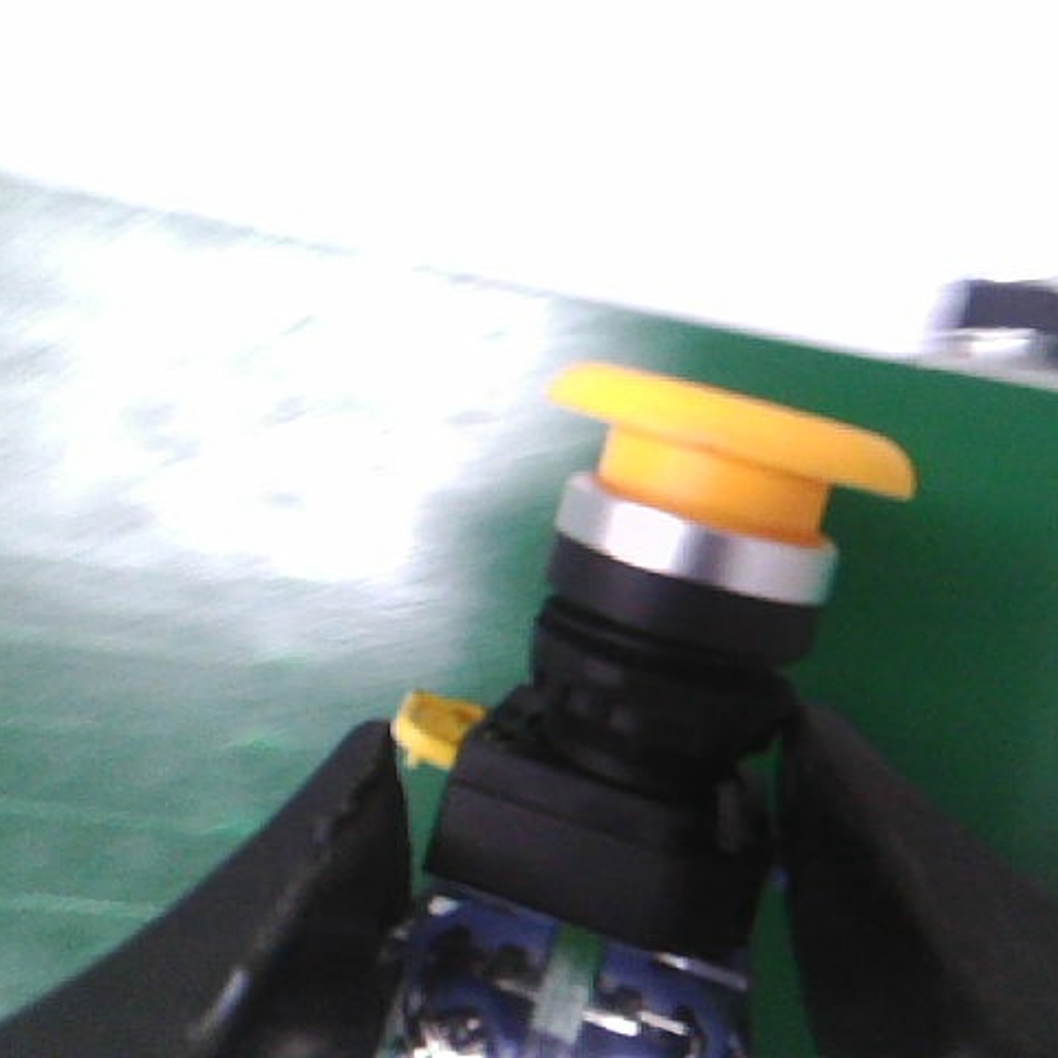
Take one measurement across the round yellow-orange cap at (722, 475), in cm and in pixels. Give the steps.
Physical size: about 1.3 cm
Edge pixels: (710, 523), (743, 398)
Size in the image = sqrt((743 - 710)^2 + (523 - 398)^2) = 129 px
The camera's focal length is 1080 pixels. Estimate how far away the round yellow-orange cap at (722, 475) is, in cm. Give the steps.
Depth = focal length * physical size / size in the image = 1080 * 1.3 / 129 = 10.9 cm
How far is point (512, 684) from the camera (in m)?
0.195
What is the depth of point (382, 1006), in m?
0.066
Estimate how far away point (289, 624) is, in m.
0.194
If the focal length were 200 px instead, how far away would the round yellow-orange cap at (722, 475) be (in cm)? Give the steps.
Depth = focal length * physical size / size in the image = 200 * 1.3 / 129 = 2.0 cm
